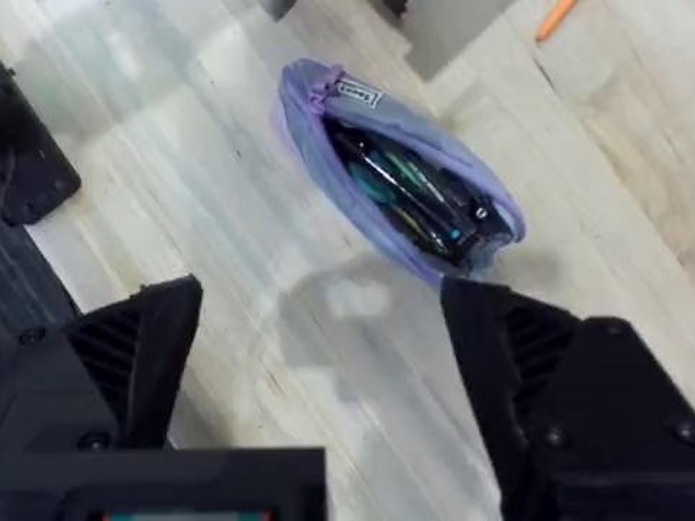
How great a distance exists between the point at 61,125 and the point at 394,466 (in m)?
0.427

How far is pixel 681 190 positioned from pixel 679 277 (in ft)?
0.230

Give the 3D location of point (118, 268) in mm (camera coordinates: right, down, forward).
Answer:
(-209, 7, 472)

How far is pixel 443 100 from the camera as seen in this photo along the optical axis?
1.462 feet

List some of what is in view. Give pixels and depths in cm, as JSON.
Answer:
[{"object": "bag", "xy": [406, 165], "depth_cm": 41.6}]

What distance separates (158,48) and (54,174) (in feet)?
0.479

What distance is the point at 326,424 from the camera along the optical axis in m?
0.469

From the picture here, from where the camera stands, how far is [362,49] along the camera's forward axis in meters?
0.447

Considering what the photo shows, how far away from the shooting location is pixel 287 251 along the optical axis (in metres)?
0.462

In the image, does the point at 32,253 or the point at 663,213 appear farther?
the point at 32,253

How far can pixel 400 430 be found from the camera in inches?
18.33

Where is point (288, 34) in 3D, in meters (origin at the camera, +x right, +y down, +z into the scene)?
(-0.050, -0.194, 0.449)

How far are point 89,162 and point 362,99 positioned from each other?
259 millimetres

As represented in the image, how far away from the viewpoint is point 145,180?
0.465 m

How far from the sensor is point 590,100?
1.442 ft

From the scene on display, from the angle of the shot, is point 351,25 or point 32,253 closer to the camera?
point 351,25

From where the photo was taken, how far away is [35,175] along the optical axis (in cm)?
45.9
